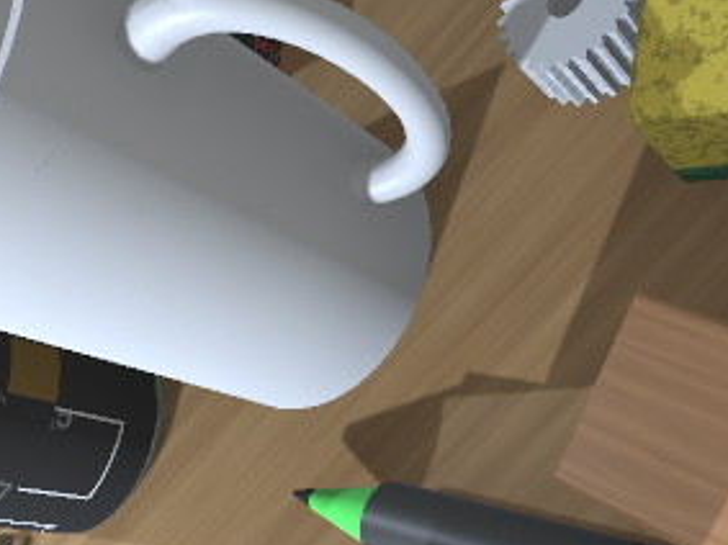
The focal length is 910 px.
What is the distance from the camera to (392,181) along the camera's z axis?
0.22 m

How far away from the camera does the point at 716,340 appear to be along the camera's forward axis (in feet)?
0.47

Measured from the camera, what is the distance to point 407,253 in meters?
0.23

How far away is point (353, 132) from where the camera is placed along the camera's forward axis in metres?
0.23

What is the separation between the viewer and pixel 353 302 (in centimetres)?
22.3

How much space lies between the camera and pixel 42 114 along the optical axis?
6.51 inches

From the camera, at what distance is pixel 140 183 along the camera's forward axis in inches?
7.08

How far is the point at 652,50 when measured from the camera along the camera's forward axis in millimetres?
178
